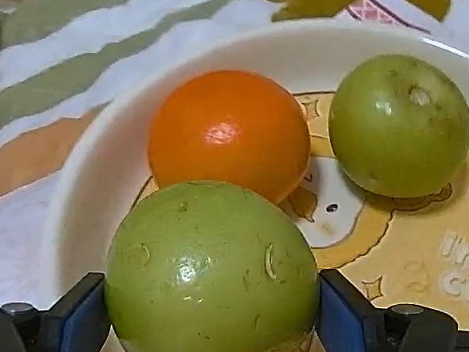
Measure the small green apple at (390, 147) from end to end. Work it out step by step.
Physical size ≈ 5.1 cm
Edges: (368, 194), (431, 64)
Size in pixels = √((431 − 368)² + (194 − 64)²) = 144 px
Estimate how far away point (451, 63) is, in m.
0.23
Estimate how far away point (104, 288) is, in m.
0.14
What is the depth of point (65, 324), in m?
0.11
